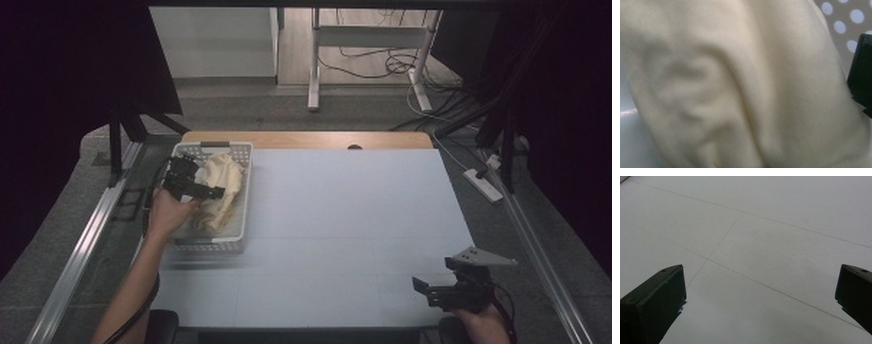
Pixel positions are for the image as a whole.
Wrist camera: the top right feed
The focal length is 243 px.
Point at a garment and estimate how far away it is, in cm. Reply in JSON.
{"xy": [727, 69], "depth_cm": 9.1}
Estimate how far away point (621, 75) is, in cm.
15.6
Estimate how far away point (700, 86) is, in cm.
9.4
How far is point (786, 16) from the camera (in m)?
0.09
